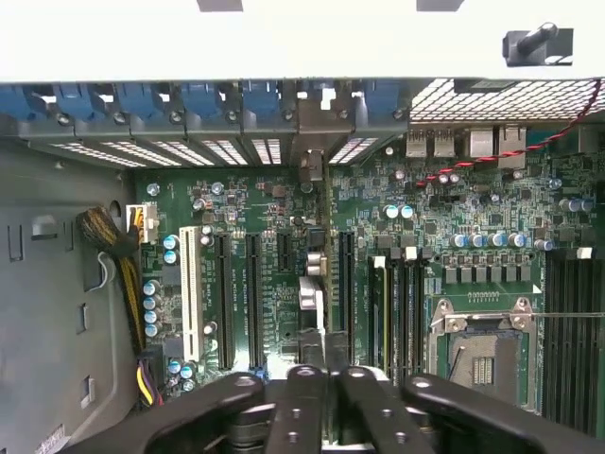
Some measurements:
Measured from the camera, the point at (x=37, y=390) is 15.3 centimeters away.
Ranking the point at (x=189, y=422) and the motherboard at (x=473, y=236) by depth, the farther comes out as the motherboard at (x=473, y=236).
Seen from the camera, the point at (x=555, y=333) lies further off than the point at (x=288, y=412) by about 17.3 centimeters.
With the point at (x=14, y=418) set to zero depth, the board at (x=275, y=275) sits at 10.9 centimeters.
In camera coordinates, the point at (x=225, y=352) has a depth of 24.9 centimeters.
